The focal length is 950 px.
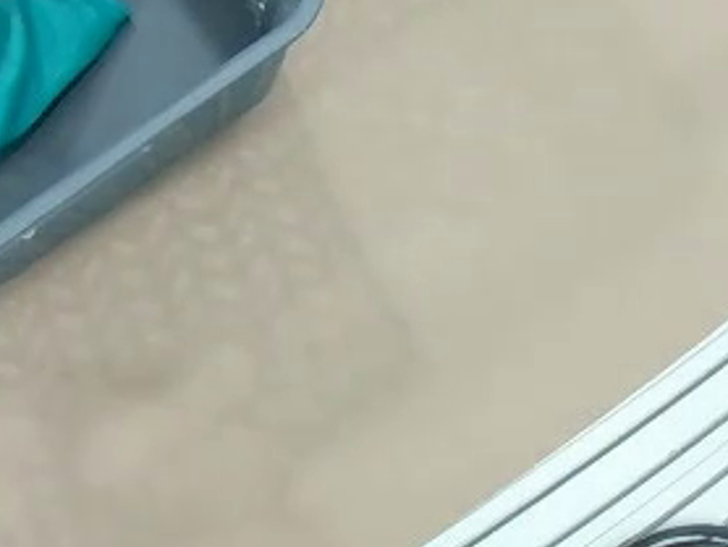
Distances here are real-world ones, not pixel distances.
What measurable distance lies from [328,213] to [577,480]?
25.8 cm

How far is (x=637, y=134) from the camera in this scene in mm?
401

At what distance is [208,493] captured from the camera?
384mm

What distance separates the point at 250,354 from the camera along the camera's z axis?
15.17 inches

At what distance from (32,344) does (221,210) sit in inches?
3.80

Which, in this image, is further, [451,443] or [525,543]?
[525,543]

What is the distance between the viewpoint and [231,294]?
1.261ft

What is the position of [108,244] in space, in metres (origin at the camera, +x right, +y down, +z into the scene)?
(-0.104, -0.012, 0.379)

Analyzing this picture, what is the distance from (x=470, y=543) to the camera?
539mm

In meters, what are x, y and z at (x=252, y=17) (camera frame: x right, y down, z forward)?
(-0.044, -0.104, 0.372)

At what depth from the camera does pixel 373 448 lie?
15.37 inches

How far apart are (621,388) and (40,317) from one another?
0.250 metres

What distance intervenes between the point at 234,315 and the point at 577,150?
161 millimetres

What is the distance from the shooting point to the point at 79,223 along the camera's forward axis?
13.96 inches

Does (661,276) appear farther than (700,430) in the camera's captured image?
No

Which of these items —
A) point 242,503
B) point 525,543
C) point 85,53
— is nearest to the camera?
point 85,53

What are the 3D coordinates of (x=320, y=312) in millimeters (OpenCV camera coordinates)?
(-18, 16, 388)

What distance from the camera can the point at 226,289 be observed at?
15.12 inches

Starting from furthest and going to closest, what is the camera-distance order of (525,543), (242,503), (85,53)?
(525,543)
(242,503)
(85,53)

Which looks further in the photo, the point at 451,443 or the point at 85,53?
the point at 451,443

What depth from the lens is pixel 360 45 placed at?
0.389 m

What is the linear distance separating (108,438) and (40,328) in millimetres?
54

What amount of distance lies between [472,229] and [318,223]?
64 millimetres
